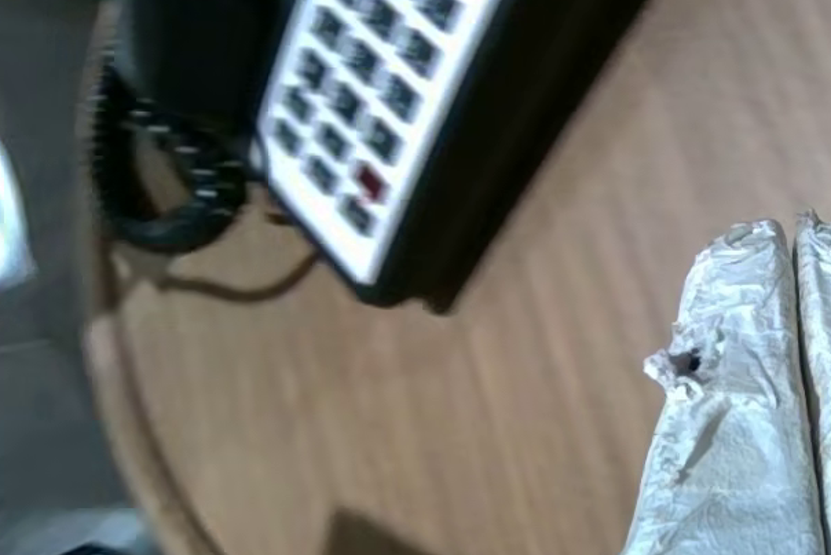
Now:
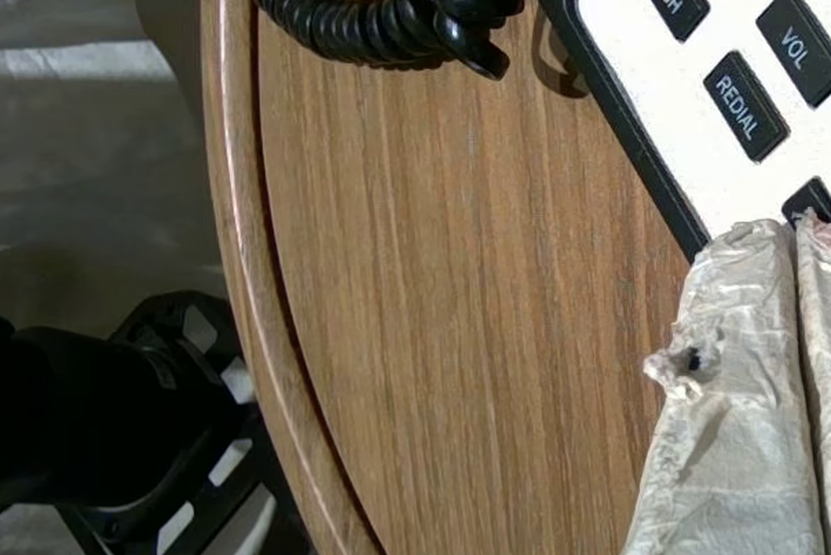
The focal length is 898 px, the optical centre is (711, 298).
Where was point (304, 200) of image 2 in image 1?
[154, 355]
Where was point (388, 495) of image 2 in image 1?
[223, 520]
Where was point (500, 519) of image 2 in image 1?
[290, 496]
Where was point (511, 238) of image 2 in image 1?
[273, 320]
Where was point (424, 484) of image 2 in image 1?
[244, 500]
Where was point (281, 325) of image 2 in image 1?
[145, 442]
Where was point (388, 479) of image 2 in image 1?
[222, 510]
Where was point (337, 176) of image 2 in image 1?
[173, 331]
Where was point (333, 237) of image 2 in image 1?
[174, 370]
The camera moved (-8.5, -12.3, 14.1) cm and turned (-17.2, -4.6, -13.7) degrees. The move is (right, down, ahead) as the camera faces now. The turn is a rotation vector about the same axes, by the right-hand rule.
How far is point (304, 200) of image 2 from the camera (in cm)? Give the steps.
Same point in image 1: (154, 355)
Lens distortion: small
Without the rotation = (154, 355) rotated by (17.2, 4.6, 13.7) degrees = (260, -40)
Parallax in y = -40 - 200 = -240 px
Pixels from centre = -40 - 298 = -338 px
Depth = (focal length · move down - pixels from centre · move ahead) / parallax = (898 · (-12.3) - (-338) · 14.1) / (-240) = (-11045.4 - (-4765.8)) / (-240) = -6279.6 / (-240) = 26.2 cm
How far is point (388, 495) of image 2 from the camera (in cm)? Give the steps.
Same point in image 1: (223, 520)
Lens distortion: small
Without the rotation = (223, 520) rotated by (17.2, 4.6, 13.7) degrees = (311, 138)
Parallax in y = 138 - 495 = -357 px
Pixels from centre = 138 - 298 = -160 px
Depth = (focal length · move down - pixels from centre · move ahead) / parallax = (898 · (-12.3) - (-160) · 14.1) / (-357) = (-11045.4 - (-2256)) / (-357) = -8789.4 / (-357) = 24.6 cm
